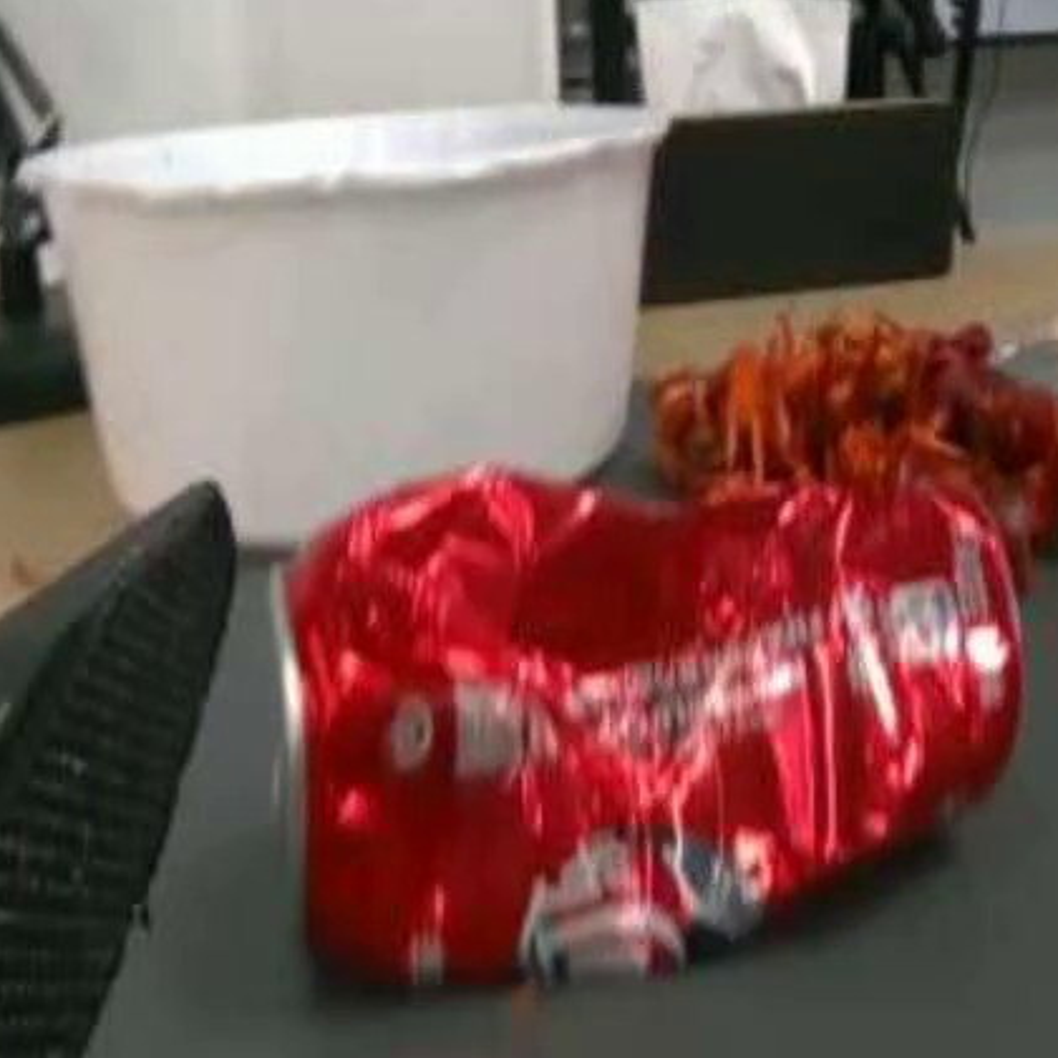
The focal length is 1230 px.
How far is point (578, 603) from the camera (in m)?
0.219
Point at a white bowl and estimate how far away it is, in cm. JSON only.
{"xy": [351, 306], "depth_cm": 35.0}
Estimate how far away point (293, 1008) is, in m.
0.203
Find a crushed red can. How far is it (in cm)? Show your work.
Pixel: (595, 729)
Endpoints: (290, 734), (1018, 706)
Apparent size = √((1018 - 290)² + (734 - 706)²) = 729 px
Real size ≈ 12.6 cm
Depth = focal length · real size / apparent size = 1230 · 12.6 / 729 = 21.3 cm
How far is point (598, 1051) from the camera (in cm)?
19.1
